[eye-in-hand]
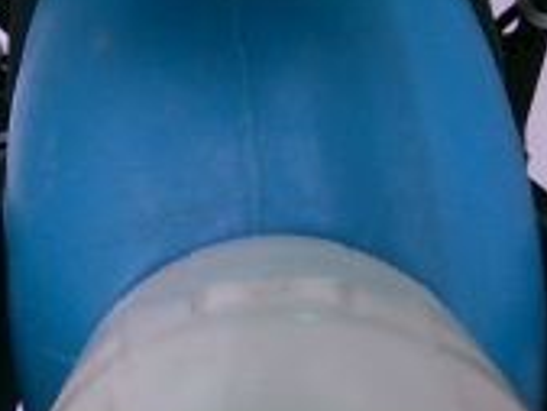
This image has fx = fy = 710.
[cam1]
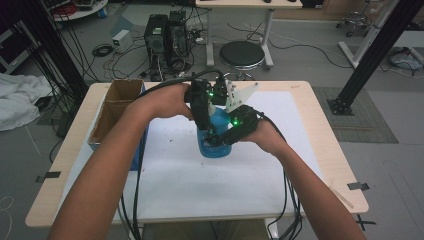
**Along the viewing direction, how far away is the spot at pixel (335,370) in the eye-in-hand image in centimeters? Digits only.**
6.0

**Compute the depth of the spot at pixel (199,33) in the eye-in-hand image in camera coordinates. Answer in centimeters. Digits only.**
7.9

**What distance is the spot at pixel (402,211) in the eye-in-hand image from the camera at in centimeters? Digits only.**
8.0

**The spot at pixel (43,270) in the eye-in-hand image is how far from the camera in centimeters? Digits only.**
8.0

